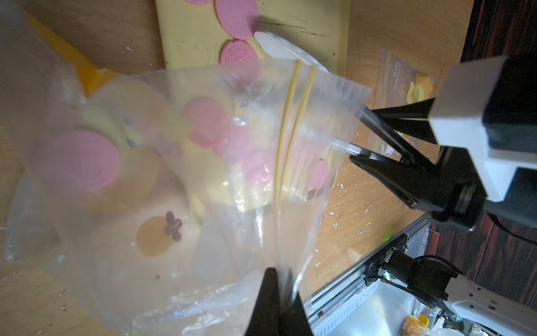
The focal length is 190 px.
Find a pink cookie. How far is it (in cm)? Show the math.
Position in the image: (235, 12)
Edges: (218, 20), (257, 20)
Size in the image = 257 − 218 = 39 px
Real size ≈ 3.9 cm
Depth = focal length × real size ÷ size in the image = 190 × 3.9 ÷ 39 = 19.0 cm
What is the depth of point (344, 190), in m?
0.35
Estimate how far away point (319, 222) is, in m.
0.33
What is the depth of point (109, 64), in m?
0.14
